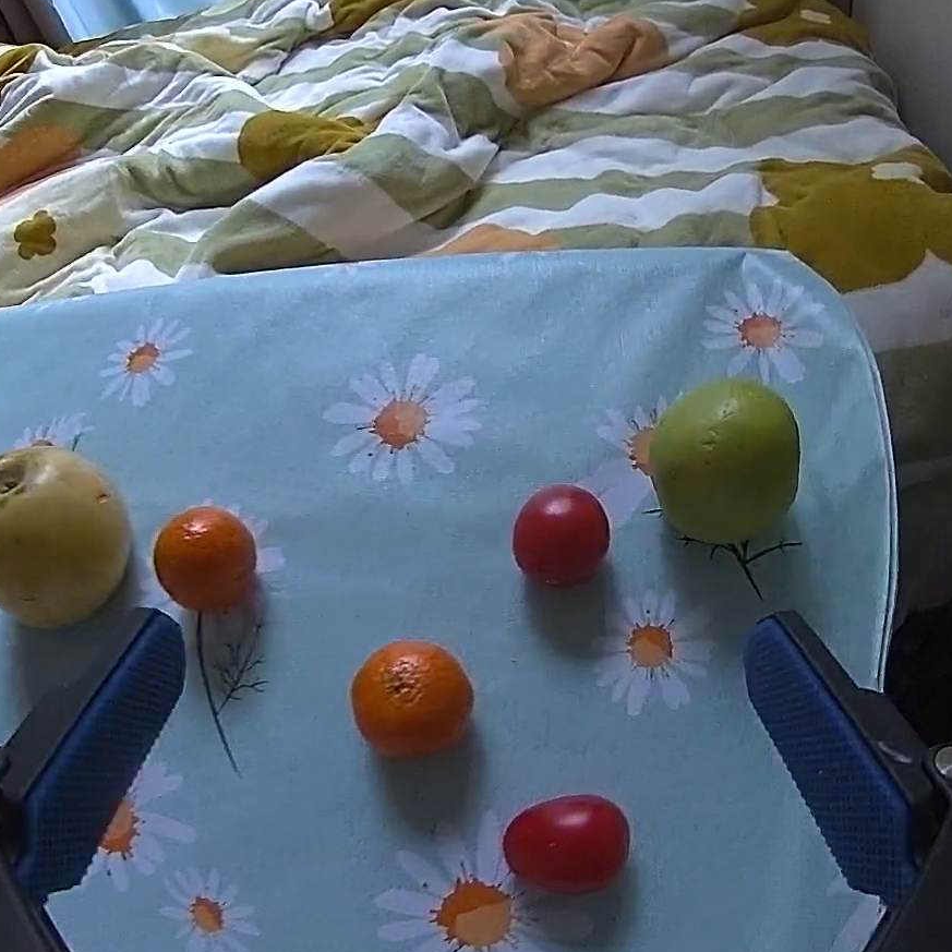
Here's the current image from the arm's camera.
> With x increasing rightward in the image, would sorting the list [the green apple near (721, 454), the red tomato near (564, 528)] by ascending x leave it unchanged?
No.
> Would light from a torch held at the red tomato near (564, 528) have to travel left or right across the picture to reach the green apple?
Right.
